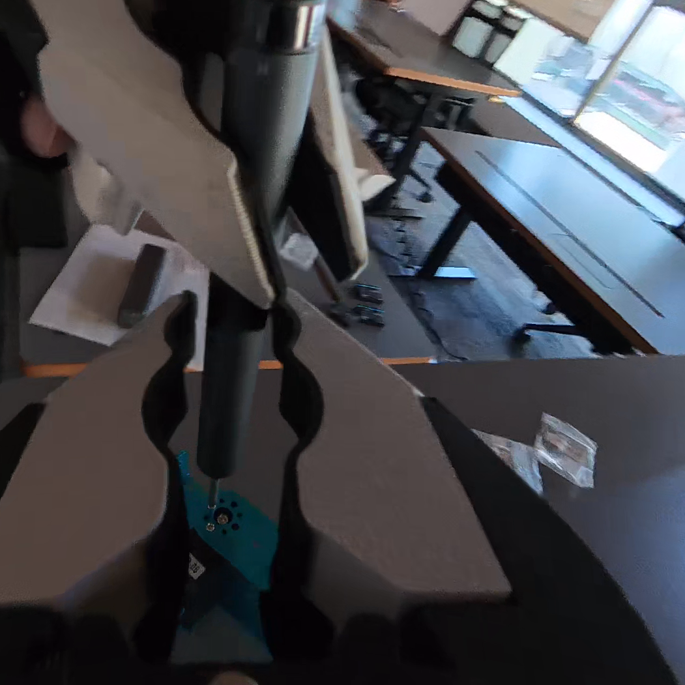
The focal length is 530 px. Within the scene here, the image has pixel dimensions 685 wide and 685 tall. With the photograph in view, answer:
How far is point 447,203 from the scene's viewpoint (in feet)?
11.267

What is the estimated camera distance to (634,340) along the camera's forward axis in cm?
152.1

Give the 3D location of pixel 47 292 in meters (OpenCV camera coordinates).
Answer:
(-0.483, -0.084, 0.775)

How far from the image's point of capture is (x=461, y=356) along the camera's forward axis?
7.638 ft

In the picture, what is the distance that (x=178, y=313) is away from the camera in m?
0.116

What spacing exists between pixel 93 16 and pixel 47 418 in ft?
0.258

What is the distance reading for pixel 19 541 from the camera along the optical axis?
0.206ft

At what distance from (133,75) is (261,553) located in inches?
7.37

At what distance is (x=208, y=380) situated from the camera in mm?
148

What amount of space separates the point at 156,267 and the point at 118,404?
2.740ft

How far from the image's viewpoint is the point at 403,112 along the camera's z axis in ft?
8.553

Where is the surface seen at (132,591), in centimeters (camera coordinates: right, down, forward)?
(-2.8, 3.3, 6.6)

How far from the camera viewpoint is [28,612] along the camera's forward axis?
0.056m

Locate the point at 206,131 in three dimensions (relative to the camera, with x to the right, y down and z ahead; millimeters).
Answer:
(-26, -40, 95)

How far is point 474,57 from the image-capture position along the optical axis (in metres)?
2.948
